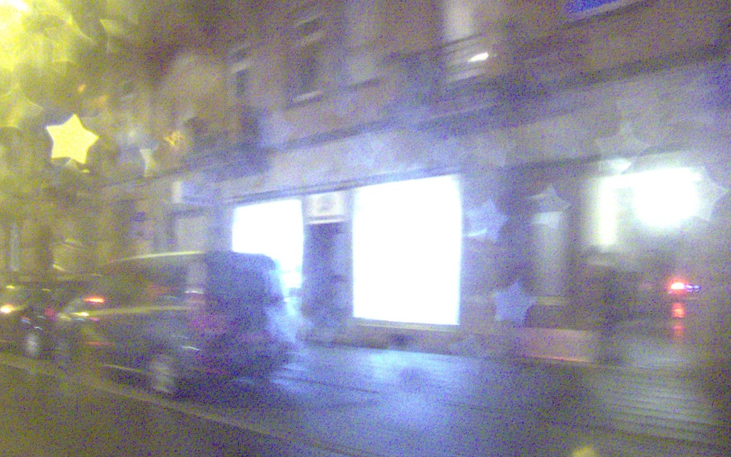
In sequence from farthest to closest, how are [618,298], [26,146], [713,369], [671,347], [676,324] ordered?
[26,146] > [676,324] > [671,347] > [618,298] > [713,369]

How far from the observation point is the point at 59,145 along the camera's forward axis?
1946 cm

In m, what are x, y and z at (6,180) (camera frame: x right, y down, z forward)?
(-15.15, -2.00, 22.10)

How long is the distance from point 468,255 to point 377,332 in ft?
7.61

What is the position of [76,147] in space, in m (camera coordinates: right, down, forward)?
(-9.94, -2.74, 18.29)

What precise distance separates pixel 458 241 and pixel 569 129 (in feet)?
9.01

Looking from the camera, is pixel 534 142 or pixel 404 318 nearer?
pixel 534 142

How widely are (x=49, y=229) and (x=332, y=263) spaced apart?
45.6 ft

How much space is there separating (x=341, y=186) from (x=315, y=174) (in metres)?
0.81

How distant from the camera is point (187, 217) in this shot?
14.5 meters

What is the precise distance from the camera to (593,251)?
332 inches

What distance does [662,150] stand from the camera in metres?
7.96

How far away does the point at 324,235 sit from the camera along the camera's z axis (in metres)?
11.8

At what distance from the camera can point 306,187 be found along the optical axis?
1149cm

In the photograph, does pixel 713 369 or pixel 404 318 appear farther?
pixel 404 318

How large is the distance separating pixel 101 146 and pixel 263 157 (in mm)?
8042

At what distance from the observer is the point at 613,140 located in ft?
26.4

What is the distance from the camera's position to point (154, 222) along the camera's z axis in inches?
578

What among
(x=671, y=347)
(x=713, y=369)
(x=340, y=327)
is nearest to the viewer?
(x=713, y=369)

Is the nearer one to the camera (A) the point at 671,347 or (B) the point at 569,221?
(B) the point at 569,221

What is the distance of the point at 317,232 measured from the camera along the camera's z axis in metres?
11.7

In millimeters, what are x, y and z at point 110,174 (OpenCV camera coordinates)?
(-8036, -1659, 16774)

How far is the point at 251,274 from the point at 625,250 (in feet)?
18.9
